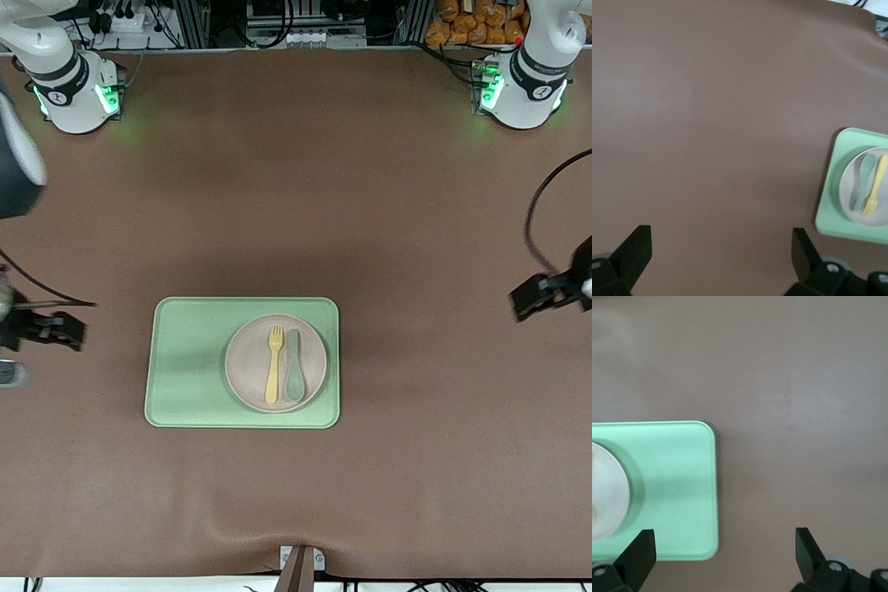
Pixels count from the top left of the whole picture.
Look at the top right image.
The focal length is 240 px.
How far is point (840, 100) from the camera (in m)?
0.556
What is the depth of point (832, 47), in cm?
53.8
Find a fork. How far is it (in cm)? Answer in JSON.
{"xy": [877, 185], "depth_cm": 57.2}
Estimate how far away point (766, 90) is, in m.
0.539
